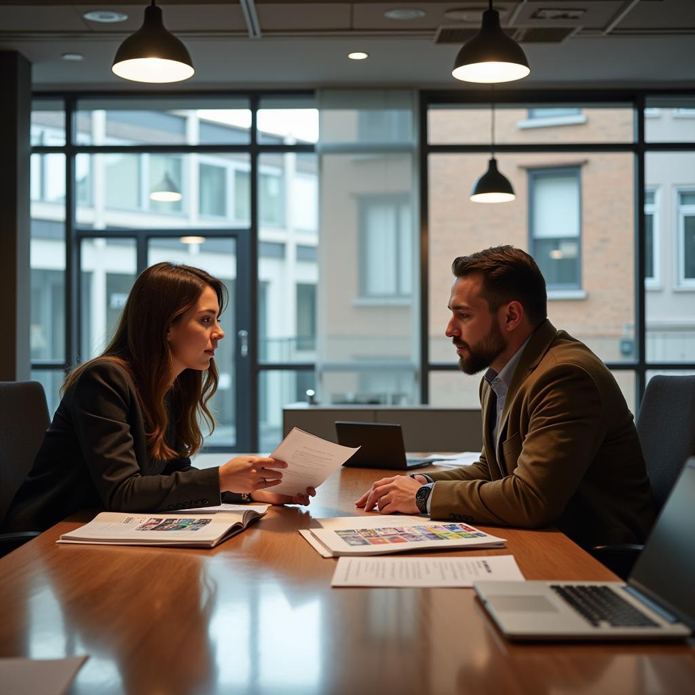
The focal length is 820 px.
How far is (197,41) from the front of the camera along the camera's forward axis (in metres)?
5.31

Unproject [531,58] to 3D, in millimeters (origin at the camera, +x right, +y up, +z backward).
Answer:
(1281, 2007, -5727)

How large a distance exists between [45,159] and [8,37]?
4.79ft

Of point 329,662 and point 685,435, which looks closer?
point 329,662

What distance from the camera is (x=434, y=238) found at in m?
7.19

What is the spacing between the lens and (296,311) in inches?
266

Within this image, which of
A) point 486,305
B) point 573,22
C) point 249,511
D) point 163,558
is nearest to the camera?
point 163,558

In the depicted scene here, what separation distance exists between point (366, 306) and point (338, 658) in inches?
215

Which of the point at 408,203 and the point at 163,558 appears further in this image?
the point at 408,203

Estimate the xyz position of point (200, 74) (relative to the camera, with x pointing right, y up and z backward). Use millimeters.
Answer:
(-1087, 2022, -6098)

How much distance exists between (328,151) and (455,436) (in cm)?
284

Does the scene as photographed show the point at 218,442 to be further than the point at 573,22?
Yes

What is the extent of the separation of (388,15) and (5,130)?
2.79 metres

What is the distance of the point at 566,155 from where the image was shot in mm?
6801

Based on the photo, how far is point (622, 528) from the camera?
1976 mm

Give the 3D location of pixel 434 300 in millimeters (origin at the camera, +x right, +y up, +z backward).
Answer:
(715, 390, -6812)

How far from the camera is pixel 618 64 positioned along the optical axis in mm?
5949

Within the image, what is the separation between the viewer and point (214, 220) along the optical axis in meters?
6.79

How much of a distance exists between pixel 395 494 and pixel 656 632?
93 centimetres

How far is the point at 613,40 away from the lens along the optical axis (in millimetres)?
5402

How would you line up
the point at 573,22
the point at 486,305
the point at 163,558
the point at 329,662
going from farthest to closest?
1. the point at 573,22
2. the point at 486,305
3. the point at 163,558
4. the point at 329,662

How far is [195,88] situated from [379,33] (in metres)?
1.88

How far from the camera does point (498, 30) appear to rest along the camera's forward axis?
9.50ft
